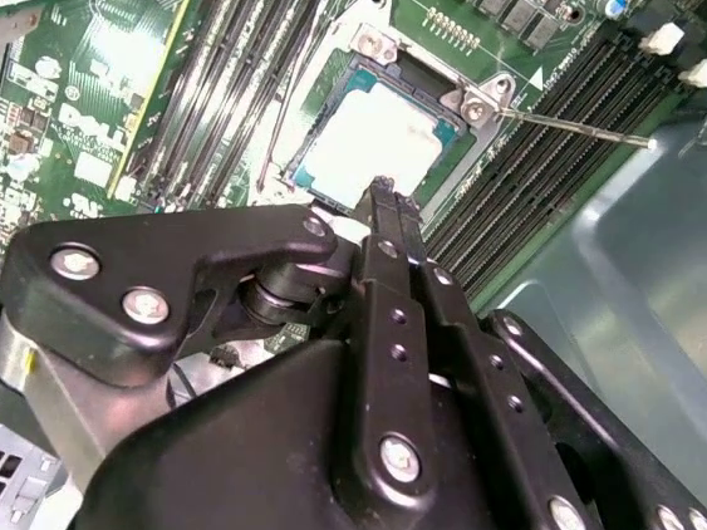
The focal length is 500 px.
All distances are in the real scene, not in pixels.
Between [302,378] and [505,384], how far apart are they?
3.7 centimetres

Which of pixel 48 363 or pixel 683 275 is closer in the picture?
pixel 48 363

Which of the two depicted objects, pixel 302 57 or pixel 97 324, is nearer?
pixel 97 324

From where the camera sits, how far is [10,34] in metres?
0.14

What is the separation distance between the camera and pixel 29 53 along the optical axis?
0.18 meters

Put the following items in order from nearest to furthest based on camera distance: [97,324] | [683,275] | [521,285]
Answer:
[97,324], [683,275], [521,285]

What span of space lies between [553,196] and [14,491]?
27.6 centimetres

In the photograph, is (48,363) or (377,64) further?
(377,64)

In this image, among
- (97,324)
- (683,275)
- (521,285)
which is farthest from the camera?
(521,285)

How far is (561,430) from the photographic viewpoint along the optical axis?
103mm

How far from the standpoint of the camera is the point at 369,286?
9.8cm

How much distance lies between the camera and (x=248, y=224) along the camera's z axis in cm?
10.2

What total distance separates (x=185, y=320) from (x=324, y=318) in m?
0.05

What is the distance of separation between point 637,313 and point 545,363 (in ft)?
0.27

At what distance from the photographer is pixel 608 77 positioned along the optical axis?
0.18 m

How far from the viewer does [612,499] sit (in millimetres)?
88

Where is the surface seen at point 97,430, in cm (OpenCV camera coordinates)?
(-3.2, 2.1, 6.2)

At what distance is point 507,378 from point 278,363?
4.2 cm

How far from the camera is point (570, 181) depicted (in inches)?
8.09

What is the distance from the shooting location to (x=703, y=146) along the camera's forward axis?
17.8 cm

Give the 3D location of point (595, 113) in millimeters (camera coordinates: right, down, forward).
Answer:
(93, -58, 189)

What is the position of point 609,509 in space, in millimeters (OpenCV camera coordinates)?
(45, 43, 88)

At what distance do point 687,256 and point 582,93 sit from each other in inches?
2.73
